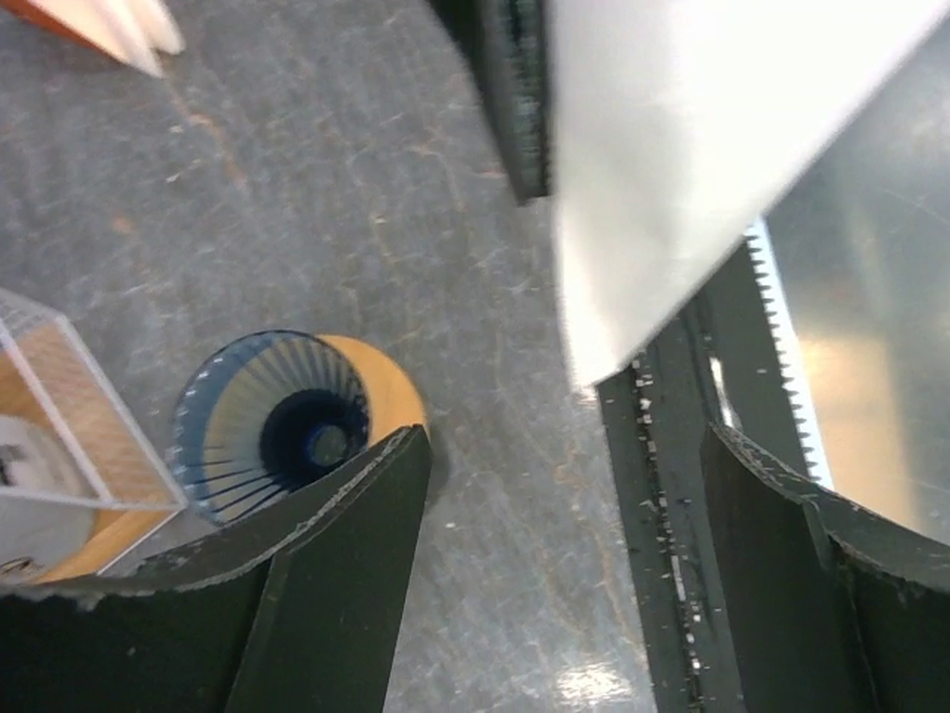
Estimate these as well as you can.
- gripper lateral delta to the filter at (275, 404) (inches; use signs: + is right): -6.3
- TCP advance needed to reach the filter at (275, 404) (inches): 4.8
